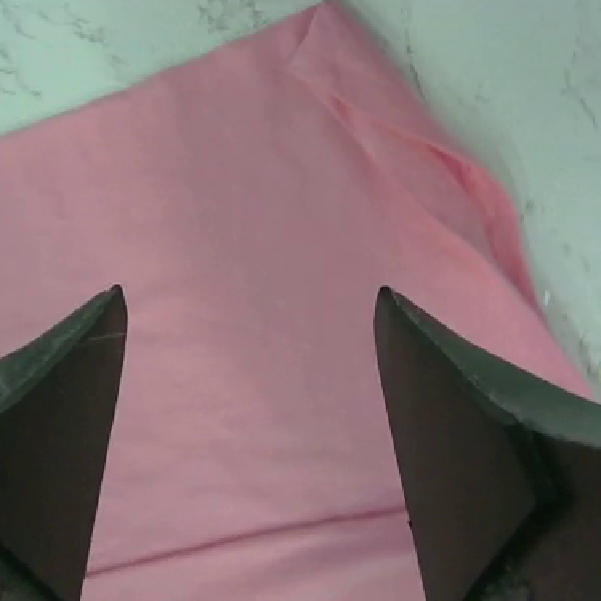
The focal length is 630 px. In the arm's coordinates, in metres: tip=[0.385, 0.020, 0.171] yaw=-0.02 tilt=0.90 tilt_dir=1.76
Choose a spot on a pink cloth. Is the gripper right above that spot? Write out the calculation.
Pink cloth: at (271, 180)
Going straight down, the gripper lands at: (337, 265)
Gap right in the image ≈ -0.032 m
Gap up in the image ≈ 0.042 m
Image right, in the arm's axes = (cos(yaw), sin(yaw)) = (cos(-0.02), sin(-0.02)) = (1.000, -0.020)
Image up, in the arm's axes = (-sin(yaw), cos(yaw)) = (0.020, 1.000)
Move = gap right * image right + gap up * image up = -0.032 * (1.000, -0.020) + 0.042 * (0.020, 1.000) = (-0.031, 0.043) m
Target = tip + move = (0.385, 0.020) + (-0.031, 0.043) = (0.354, 0.063) m
Distance to move = sqrt((-0.031)^2 + 0.043^2) = 0.053 m
Lined up (within 0.02 m)? 0.053 >= 0.02, so no
